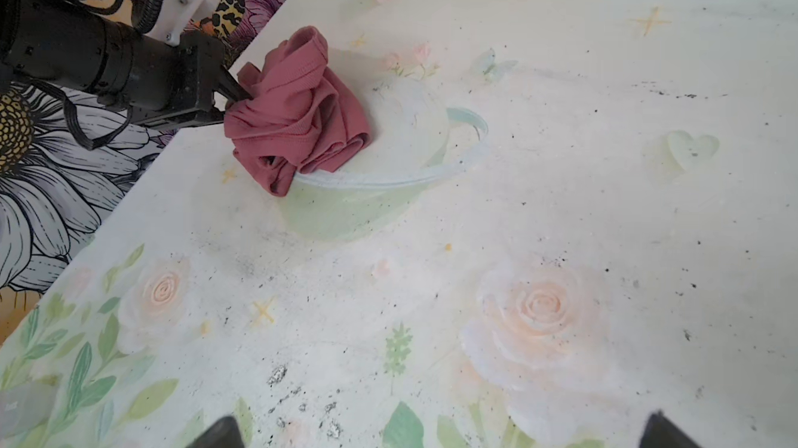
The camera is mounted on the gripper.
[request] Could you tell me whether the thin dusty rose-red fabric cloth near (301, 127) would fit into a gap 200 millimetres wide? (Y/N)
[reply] Y
